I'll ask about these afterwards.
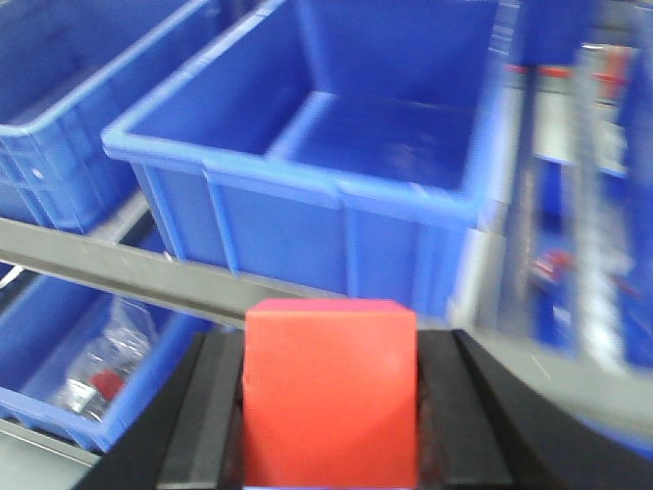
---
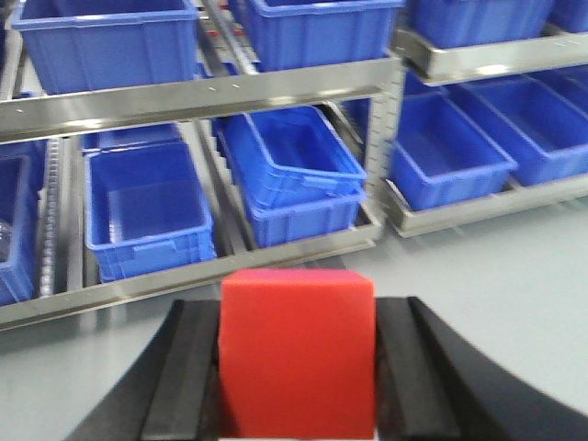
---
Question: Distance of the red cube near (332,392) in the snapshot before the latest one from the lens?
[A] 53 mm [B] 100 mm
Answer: B

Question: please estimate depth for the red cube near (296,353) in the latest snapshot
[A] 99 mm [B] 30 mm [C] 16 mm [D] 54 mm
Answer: A

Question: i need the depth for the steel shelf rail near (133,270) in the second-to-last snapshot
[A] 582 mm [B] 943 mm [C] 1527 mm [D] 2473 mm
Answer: A

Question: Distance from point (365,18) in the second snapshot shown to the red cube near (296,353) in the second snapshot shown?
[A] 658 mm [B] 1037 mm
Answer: B

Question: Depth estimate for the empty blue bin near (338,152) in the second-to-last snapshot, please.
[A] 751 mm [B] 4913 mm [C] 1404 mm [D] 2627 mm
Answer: A

